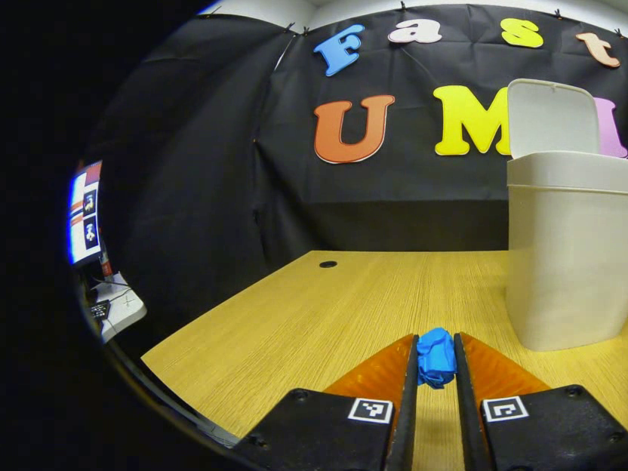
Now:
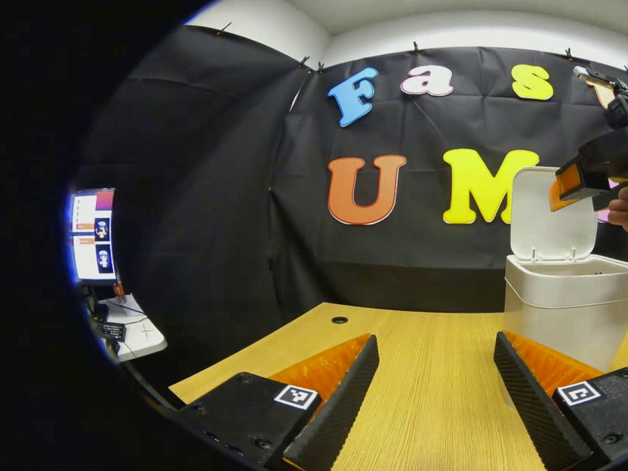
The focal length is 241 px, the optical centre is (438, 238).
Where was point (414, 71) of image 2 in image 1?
[402, 24]
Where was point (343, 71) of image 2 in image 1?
[328, 31]
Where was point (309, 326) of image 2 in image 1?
[295, 273]
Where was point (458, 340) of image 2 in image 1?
[457, 276]
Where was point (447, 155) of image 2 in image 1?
[437, 91]
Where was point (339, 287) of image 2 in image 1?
[328, 232]
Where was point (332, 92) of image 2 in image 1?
[318, 48]
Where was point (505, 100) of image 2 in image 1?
[495, 45]
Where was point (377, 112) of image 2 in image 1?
[364, 60]
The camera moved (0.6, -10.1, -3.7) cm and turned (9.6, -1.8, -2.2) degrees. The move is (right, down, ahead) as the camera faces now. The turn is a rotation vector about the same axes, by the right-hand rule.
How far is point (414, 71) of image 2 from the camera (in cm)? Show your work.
In image 1: (402, 24)
Lens distortion: too large to triangulate
Depth: about 76.0 cm
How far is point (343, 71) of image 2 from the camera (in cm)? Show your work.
In image 1: (328, 31)
Lens distortion: too large to triangulate
Depth: about 76.7 cm
